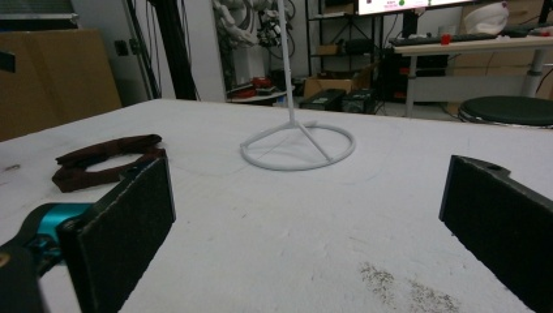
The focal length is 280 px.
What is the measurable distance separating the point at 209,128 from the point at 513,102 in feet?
3.691

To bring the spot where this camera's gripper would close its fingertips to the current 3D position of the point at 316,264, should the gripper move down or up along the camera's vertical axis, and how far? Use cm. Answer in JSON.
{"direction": "down", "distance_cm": 6.0}

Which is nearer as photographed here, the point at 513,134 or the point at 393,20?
the point at 513,134

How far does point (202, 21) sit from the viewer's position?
2.525 meters

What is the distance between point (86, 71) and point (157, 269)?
201.5cm

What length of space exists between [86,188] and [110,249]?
0.283 m

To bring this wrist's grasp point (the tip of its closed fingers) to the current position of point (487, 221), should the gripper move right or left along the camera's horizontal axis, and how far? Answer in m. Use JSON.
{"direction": "right", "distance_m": 0.042}

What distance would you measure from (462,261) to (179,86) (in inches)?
59.77

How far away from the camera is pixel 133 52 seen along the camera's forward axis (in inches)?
84.17

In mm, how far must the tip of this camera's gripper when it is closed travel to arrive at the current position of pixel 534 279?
72

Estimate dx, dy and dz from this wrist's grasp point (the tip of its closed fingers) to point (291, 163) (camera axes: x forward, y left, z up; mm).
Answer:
(193, -7, -2)

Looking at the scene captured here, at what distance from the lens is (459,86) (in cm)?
164.9

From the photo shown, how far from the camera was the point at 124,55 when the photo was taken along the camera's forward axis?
218.4 cm

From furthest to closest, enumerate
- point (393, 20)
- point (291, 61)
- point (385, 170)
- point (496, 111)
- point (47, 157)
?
point (291, 61), point (393, 20), point (496, 111), point (47, 157), point (385, 170)

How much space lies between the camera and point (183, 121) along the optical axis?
0.497 meters

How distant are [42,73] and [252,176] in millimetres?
1884

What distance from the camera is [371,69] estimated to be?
272.6cm

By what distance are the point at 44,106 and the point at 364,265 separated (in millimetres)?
2020

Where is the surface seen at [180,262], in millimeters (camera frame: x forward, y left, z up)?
(187, 63, -71)

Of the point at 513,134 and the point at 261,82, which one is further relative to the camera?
the point at 261,82

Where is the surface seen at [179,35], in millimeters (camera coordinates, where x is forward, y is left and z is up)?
(1380, 474, 587)

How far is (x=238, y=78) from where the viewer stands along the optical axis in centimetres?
350.2

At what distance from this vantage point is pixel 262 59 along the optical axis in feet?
11.430

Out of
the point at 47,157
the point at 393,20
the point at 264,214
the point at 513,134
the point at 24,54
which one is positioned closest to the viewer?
the point at 264,214

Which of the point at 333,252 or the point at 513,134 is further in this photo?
the point at 513,134

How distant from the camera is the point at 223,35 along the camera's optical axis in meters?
2.999

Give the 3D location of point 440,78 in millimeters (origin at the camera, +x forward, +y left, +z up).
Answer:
(1669, -970, 457)
